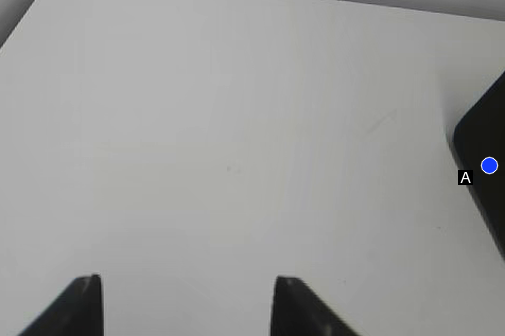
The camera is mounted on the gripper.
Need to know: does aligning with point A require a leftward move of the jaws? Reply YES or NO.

NO

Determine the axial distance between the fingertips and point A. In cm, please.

29.6

